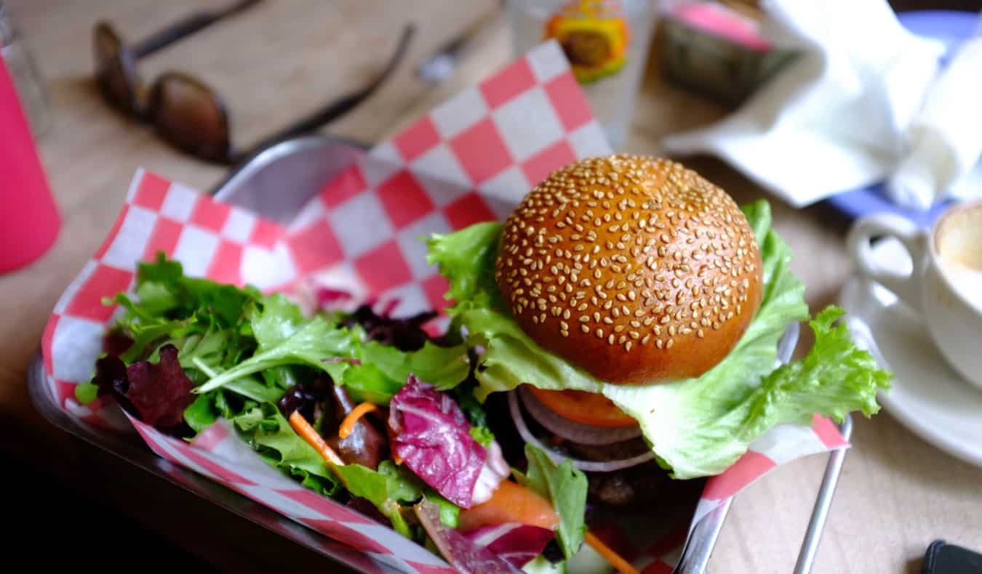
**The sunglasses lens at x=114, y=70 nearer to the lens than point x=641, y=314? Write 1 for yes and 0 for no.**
0

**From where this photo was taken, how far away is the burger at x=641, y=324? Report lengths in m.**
Roughly 0.40 m.

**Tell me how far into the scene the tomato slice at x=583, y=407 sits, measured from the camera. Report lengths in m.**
Roughly 0.44 m from the viewpoint.

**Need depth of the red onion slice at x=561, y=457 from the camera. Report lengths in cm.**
It's roughly 45 cm from the lens.

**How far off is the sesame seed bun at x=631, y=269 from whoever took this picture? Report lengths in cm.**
I'd estimate 41 cm.

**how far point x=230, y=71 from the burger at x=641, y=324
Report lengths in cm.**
That's roughly 40 cm.

